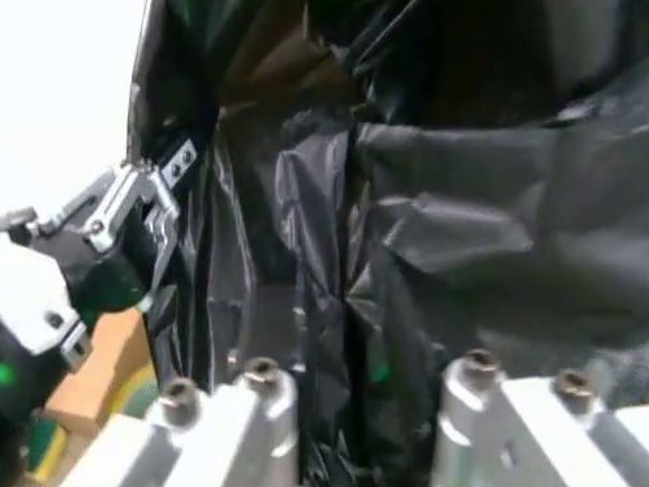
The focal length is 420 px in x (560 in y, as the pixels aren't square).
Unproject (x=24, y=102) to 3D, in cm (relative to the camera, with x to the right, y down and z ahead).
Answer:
(-48.6, -17.2, 65.0)

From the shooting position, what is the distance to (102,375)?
2.116 ft

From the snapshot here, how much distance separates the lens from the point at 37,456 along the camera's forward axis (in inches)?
24.05

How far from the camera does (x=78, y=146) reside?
673mm

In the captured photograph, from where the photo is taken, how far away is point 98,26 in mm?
544

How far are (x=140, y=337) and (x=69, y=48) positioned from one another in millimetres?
357

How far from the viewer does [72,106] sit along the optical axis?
630mm

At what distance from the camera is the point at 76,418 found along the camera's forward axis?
0.615m

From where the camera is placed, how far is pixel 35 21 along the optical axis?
56.3cm

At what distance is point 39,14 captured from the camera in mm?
556

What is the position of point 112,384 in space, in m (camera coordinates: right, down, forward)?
(-0.339, 0.169, 0.641)

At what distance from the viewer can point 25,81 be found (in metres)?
0.625

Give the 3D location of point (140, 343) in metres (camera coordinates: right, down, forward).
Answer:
(-0.322, 0.130, 0.705)
